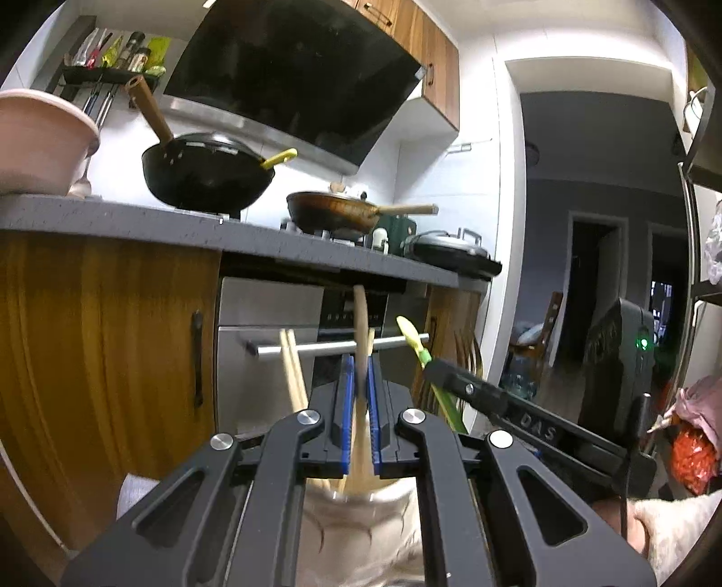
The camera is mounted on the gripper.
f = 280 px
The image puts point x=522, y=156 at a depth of 1112 millimeters.
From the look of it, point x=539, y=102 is 1713 millimeters from the camera.
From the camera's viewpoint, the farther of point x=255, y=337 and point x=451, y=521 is point x=255, y=337.
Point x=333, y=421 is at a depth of 82 millimeters.
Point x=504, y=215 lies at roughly 1034 millimeters from the camera.
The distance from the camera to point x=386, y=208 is 789 millimeters.
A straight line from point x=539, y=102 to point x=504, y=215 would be 1957 millimeters long.
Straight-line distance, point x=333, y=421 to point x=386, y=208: 773 millimeters.
